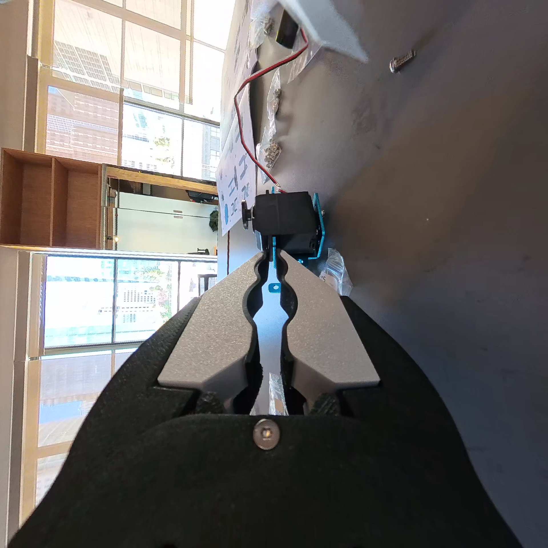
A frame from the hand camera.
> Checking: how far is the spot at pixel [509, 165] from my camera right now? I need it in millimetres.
74
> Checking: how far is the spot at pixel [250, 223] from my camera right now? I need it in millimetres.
352
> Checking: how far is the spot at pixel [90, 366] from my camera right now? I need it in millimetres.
2941
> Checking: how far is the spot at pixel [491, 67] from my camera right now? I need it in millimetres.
79
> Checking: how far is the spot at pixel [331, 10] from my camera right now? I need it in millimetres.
87
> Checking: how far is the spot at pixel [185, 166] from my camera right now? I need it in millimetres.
3472
